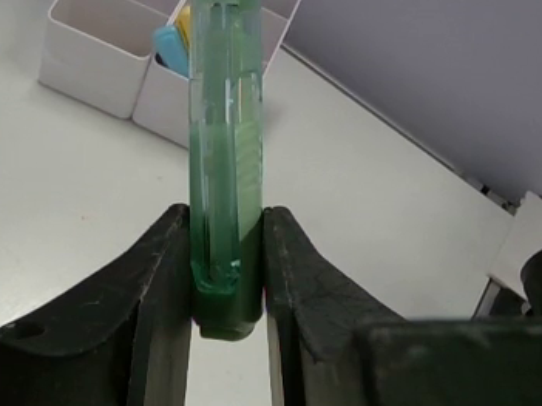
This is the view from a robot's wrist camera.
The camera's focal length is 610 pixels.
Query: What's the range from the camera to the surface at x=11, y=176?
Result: 451mm
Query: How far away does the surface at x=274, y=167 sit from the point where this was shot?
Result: 584mm
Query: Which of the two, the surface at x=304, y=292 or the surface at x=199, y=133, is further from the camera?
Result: the surface at x=199, y=133
